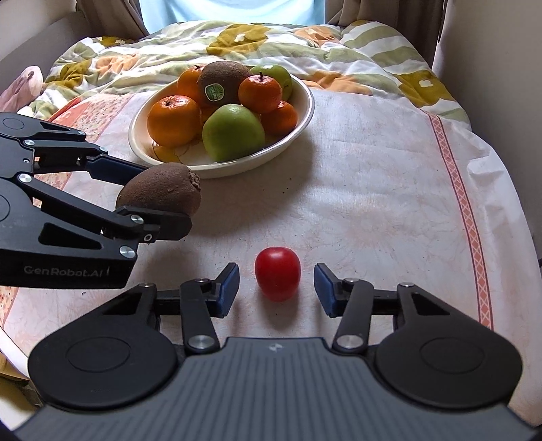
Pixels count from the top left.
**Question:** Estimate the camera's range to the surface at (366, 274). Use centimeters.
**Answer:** Depth: 17.3 cm.

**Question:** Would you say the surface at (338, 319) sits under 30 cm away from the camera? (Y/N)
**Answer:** Y

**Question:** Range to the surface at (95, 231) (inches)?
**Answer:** 3.6 in or so.

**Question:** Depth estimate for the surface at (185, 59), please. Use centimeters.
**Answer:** The depth is 80.7 cm.

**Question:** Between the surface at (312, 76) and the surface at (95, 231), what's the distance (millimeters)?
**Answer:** My estimate is 739 mm.

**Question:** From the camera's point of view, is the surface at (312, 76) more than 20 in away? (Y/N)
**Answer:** Y

